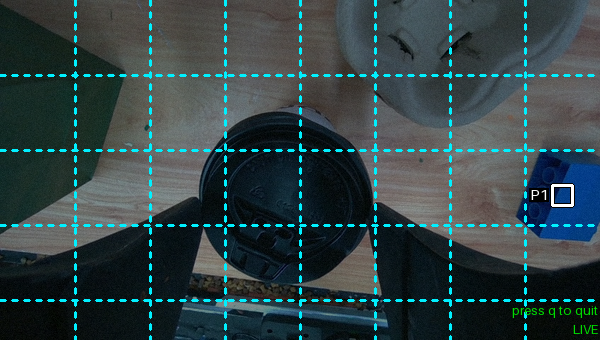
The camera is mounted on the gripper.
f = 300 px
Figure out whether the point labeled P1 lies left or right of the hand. right
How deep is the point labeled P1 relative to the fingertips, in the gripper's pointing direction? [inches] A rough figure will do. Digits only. 2
